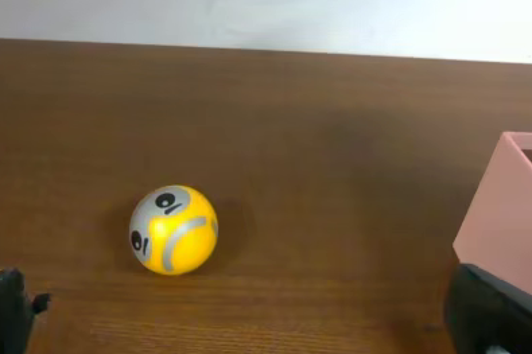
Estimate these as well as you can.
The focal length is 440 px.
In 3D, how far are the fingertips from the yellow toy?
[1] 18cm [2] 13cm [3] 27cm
[1]
